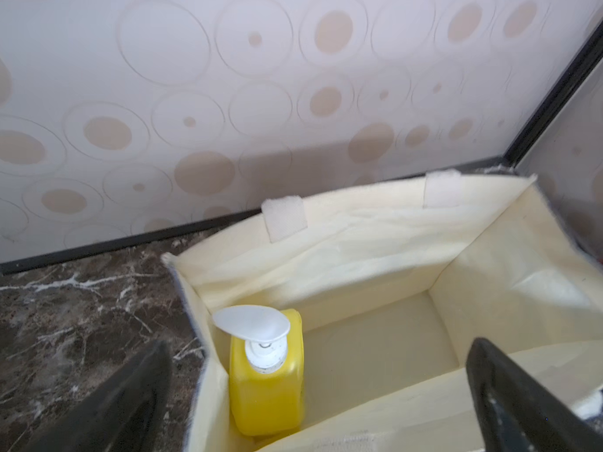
- to get to the yellow pump bottle at (265,377), which way does the gripper go and how far on each axis
Measure in cm. Round it. Format: JSON Count right and down and forward as positive.
- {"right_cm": -4, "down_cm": 16, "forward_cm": 9}
